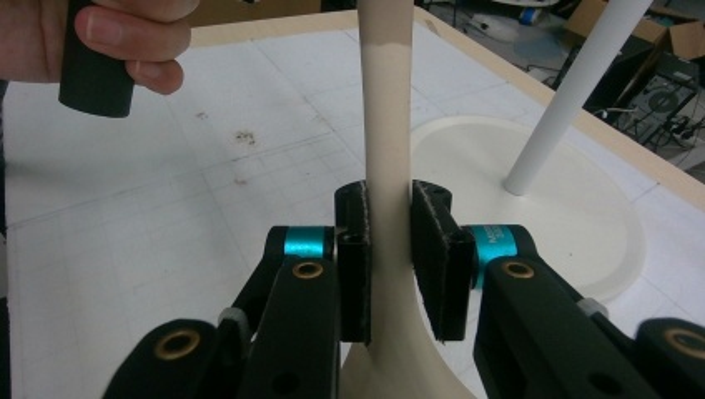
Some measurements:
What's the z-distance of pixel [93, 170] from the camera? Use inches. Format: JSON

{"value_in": 10.8}

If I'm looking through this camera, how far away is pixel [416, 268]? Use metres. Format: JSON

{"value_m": 0.091}

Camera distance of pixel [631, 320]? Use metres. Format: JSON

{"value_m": 0.243}

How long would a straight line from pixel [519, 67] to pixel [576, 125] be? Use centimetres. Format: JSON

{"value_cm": 191.7}

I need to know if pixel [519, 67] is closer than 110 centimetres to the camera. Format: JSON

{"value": false}

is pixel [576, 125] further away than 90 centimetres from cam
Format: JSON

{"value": false}

